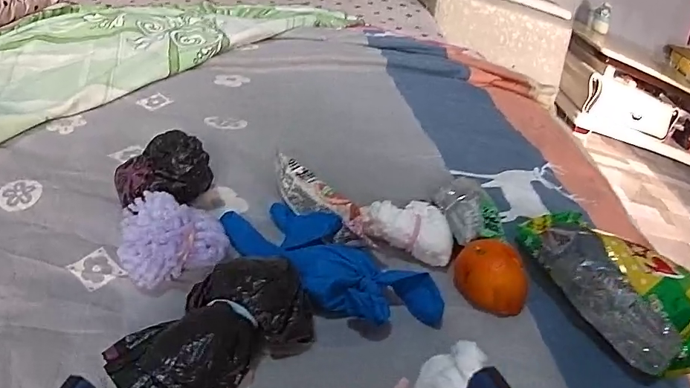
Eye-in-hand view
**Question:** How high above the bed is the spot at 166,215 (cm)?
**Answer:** It's 4.9 cm up.

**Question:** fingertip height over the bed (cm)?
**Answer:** I'd estimate 10.5 cm.

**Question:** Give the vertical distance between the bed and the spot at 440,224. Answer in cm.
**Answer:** Its height is 1.8 cm.

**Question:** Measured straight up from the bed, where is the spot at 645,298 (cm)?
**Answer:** Its height is 6.0 cm.

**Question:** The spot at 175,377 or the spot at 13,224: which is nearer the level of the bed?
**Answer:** It's the spot at 13,224.

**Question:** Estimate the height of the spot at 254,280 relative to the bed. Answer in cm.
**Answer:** Its height is 3.1 cm.

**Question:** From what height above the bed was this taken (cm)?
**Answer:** The camera is at 21.7 cm.

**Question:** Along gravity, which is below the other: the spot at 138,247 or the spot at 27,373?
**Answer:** It's the spot at 27,373.

